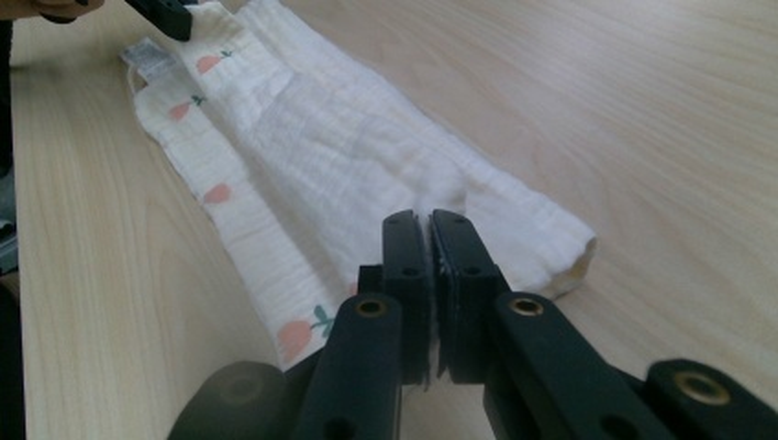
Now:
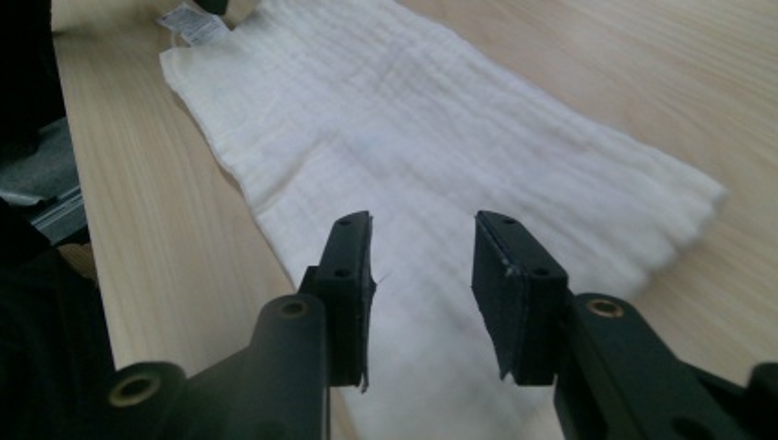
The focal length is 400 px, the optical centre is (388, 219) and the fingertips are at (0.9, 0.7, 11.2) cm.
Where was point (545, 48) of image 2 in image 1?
[468, 93]
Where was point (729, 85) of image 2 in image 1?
[623, 132]
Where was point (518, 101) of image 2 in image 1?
[429, 144]
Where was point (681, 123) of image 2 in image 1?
[577, 167]
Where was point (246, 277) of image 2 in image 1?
[167, 315]
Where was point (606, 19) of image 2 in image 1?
[525, 66]
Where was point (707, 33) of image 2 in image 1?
[610, 84]
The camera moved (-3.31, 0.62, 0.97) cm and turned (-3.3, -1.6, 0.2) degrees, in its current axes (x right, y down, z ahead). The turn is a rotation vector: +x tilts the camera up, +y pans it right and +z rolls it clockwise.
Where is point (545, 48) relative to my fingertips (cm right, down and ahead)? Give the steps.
Same point in image 1: (468, 93)
Lens distortion: small
Corrected for the turn = (468, 93) rotated by (3.3, 1.6, -0.2) degrees = (481, 66)
Disparity in x = 481 − 545 = -64 px
Pixels from centre = 481 − 388 = 93 px
Depth = (focal length × move right − pixels from centre × move ahead) ÷ disparity = (400 × (-3.31) − 93 × 0.97) ÷ (-64) = (-1324 − 90.21) ÷ (-64) = -1414.21 ÷ (-64) = 22.1 cm
Right of the camera = (x − centre x) × depth ÷ focal length = (545 − 388) × 22.1 ÷ 400 = 8.7 cm
Down from the camera = (y − centre y) × depth ÷ focal length = (48 − 219) × 22.1 ÷ 400 = -9.4 cm
Offset = (right, down, depth) − fingertips = (8.7, -9.4, 22.1) − (0.9, 0.7, 11.2) = (7.8, -10.1, 10.9) cm
Between the fingers? no
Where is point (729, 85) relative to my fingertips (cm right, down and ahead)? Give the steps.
Same point in image 1: (623, 132)
Lens distortion: small
Corrected for the turn = (623, 132) rotated by (3.3, 1.6, -0.2) degrees = (642, 105)
Disparity in x = 642 − 729 = -87 px
Pixels from centre = 642 − 388 = 254 px
Depth = (focal length × move right − pixels from centre × move ahead) ÷ disparity = (400 × (-3.31) − 254 × 0.97) ÷ (-87) = (-1324 − 246.38) ÷ (-87) = -1570.38 ÷ (-87) = 18.1 cm
Right of the camera ≈ 15.6 cm
Down from the camera ≈ -6.1 cm
Offset = (right, down, depth) − fingertips = (15.6, -6.1, 18.1) − (0.9, 0.7, 11.2) = (14.7, -6.8, 6.9) cm
Between the fingers? no
